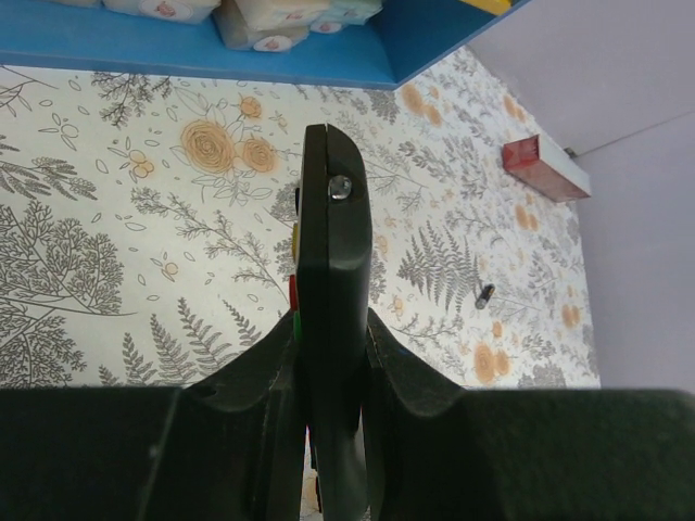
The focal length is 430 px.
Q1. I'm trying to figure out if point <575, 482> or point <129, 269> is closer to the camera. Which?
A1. Point <575, 482>.

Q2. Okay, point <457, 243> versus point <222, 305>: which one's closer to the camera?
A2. Point <222, 305>.

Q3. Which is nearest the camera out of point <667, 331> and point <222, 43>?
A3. Point <222, 43>.

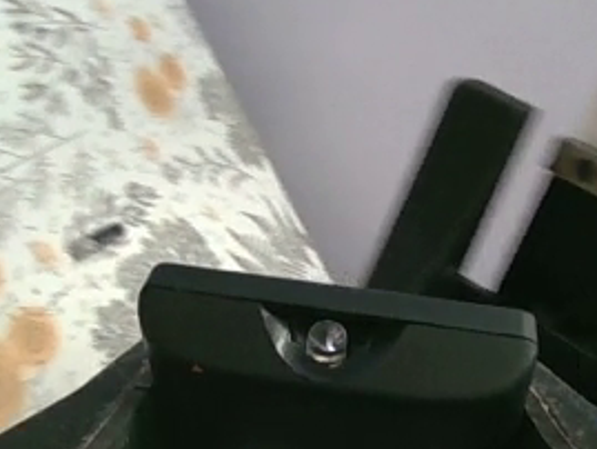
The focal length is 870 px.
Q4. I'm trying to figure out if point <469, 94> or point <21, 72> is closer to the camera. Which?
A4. Point <469, 94>.

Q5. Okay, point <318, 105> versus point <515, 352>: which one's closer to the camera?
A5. Point <515, 352>.

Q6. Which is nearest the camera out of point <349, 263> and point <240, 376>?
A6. Point <240, 376>.

